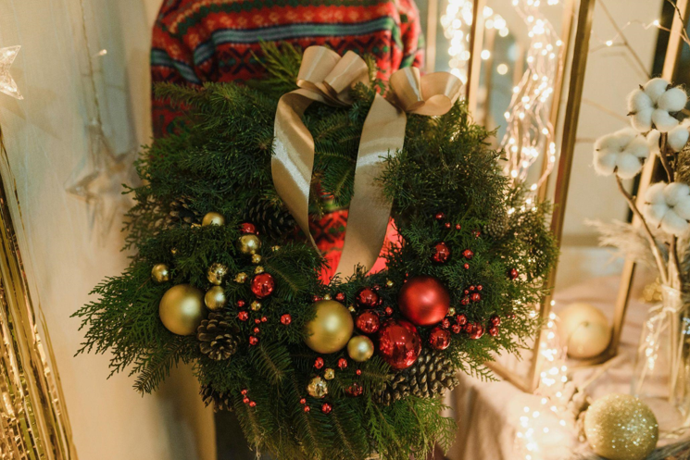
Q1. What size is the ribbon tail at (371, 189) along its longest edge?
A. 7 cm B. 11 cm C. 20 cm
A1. C.

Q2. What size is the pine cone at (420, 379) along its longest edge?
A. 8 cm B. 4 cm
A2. A.

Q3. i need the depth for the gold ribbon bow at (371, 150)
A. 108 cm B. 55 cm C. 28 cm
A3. B.

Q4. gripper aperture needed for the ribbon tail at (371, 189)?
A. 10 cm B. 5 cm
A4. B.

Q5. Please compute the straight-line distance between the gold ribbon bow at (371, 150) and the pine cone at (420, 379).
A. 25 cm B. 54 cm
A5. A.

